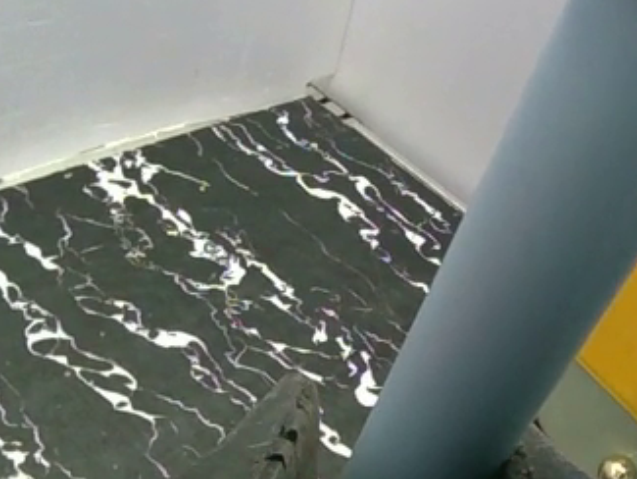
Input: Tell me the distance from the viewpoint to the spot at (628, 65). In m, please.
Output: 0.077 m
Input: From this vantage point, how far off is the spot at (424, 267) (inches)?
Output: 27.3 in
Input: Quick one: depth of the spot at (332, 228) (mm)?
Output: 699 mm
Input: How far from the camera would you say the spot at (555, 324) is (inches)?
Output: 3.7 in
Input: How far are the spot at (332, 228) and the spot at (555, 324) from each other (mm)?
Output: 605 mm
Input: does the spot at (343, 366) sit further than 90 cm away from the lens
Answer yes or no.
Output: no
